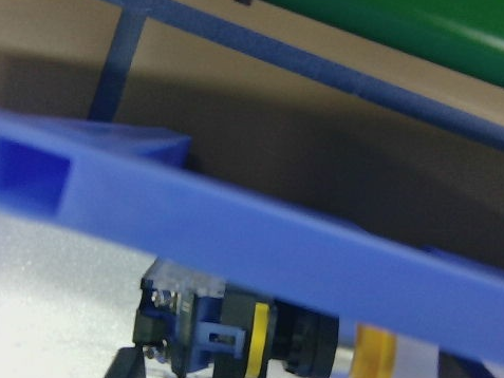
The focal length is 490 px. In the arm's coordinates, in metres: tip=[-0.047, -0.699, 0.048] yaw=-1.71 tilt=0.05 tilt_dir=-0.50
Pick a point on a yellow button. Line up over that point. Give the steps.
Yellow button: pixel (247, 334)
Where the gripper would land: (288, 357)
Offset right in the image: about -0.013 m
Offset up in the image: about 0.014 m
Image right, in the arm's axes = (cos(yaw), sin(yaw)) = (cos(-1.71), sin(-1.71)) = (-0.139, -0.990)
Image up, in the arm's axes = (-sin(yaw), cos(yaw)) = (0.990, -0.139)
Move = offset right * image right + offset up * image up = -0.013 * (-0.139, -0.990) + 0.014 * (0.990, -0.139) = (0.016, 0.011) m
Goal = tip + move = (-0.047, -0.699) + (0.016, 0.011) = (-0.031, -0.688) m
Length of the move = sqrt(0.016^2 + 0.011^2) = 0.019 m
Already lined up (within 0.02 m)? 0.019 < 0.02, so yes
